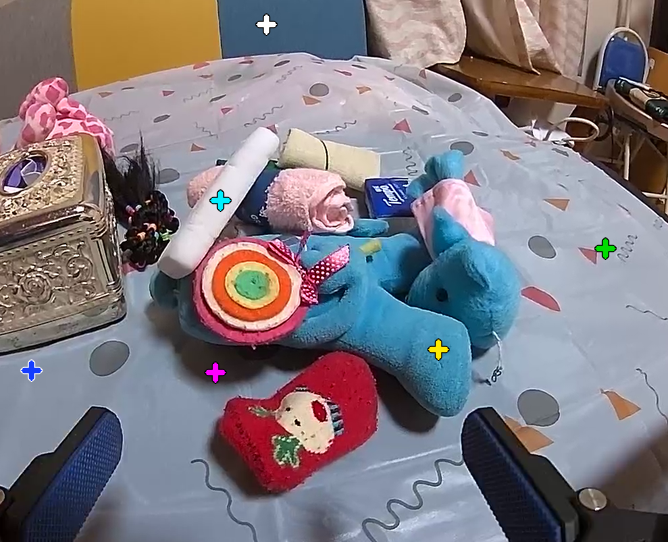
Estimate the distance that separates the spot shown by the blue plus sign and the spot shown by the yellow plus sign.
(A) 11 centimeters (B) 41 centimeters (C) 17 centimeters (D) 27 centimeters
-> D
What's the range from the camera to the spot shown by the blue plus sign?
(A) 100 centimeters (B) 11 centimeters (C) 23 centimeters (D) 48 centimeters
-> C
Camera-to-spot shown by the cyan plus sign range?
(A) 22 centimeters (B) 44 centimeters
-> A
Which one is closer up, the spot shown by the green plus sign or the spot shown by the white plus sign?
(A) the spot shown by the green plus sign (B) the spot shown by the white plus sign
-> A
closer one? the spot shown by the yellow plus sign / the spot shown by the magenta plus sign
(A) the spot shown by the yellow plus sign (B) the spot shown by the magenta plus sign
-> A
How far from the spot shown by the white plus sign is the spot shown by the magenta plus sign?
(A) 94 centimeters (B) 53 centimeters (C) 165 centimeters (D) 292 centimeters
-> A
